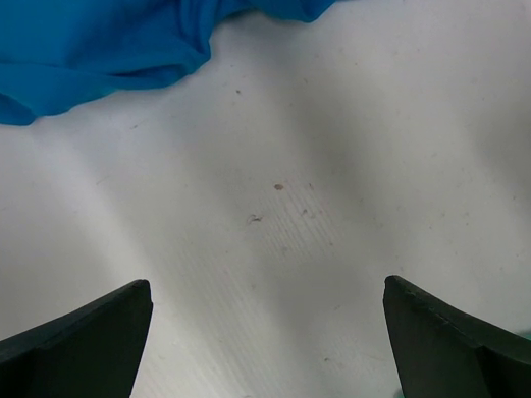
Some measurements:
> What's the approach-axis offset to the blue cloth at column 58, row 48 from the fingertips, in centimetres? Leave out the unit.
10.6
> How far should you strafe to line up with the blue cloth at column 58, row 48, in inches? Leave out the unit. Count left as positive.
3.9
